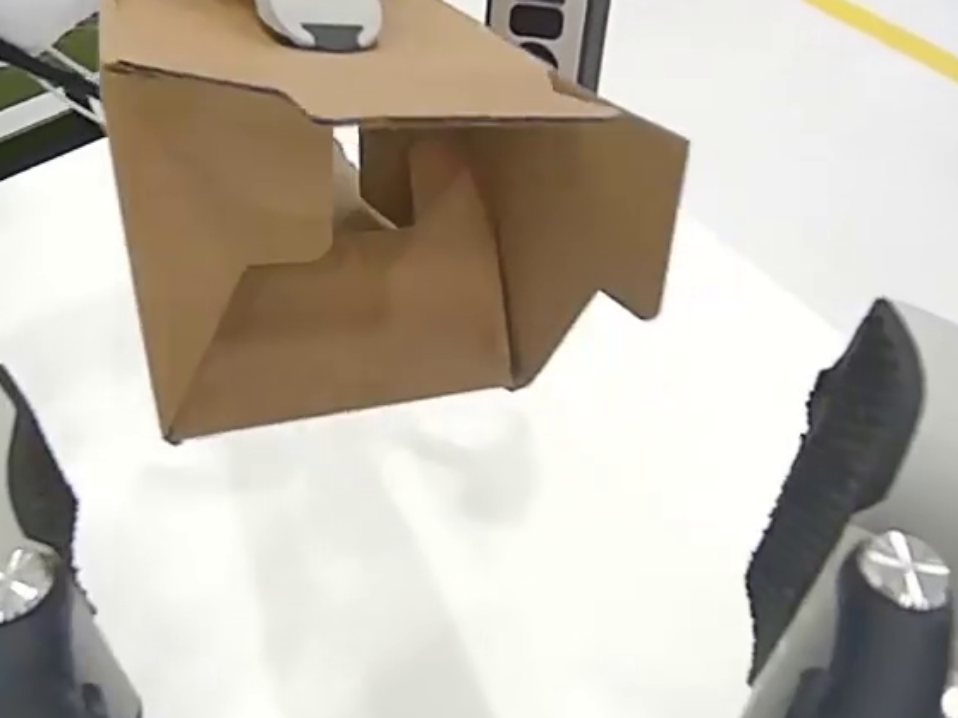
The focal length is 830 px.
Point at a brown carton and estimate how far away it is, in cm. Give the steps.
Pixel: (212, 98)
Edge pixels: (122, 213), (660, 128)
Apparent size = √((660 − 122)² + (213 − 128)²) = 545 px
Physical size ≈ 9.5 cm
Distance from the camera = focal length × physical size / apparent size = 830 × 9.5 / 545 = 14.5 cm
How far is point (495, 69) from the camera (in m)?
0.155
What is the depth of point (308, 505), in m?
0.450
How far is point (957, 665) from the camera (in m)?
0.075
